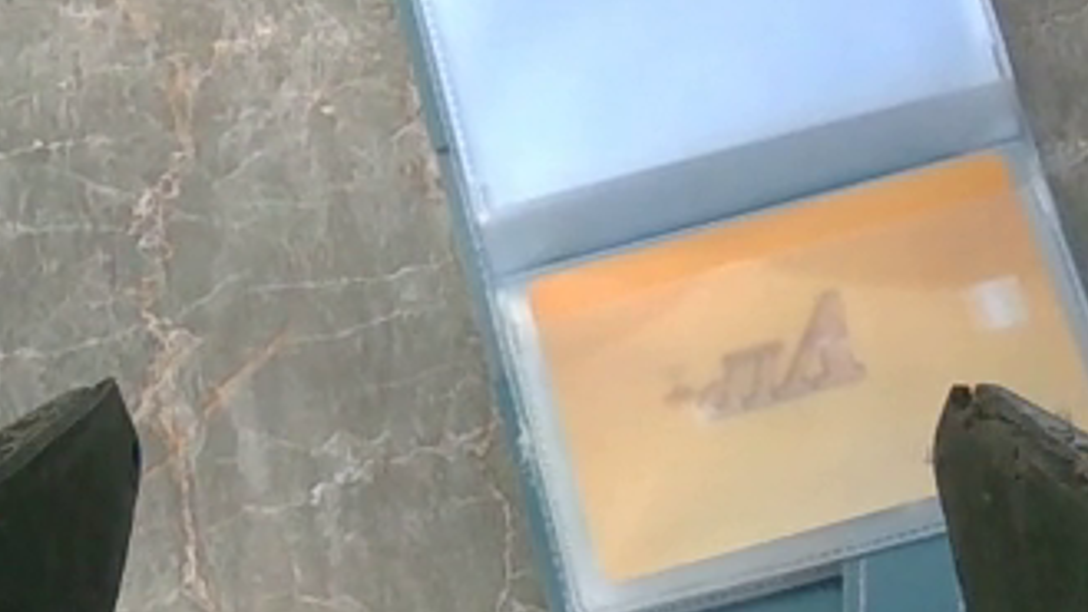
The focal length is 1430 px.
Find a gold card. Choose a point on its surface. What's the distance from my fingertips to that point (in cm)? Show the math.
Where the fingertips would meet: pixel (529, 414), depth ≈ 15.0 cm
Gold card: pixel (762, 345), depth ≈ 24.1 cm
Forward = object depth - fingertip depth = 24.1 - 15.0 = 9.1 cm
Right of the fingertips ≈ 3.8 cm
Down from the fingertips ≈ -0.1 cm
Distance = sqrt(forward^2 + right^2 + down^2) = sqrt(9.1^2 + 3.8^2 + (-0.1)^2) = 9.9 cm
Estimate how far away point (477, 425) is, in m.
0.26
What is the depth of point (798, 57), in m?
0.25
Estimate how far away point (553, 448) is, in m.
0.24
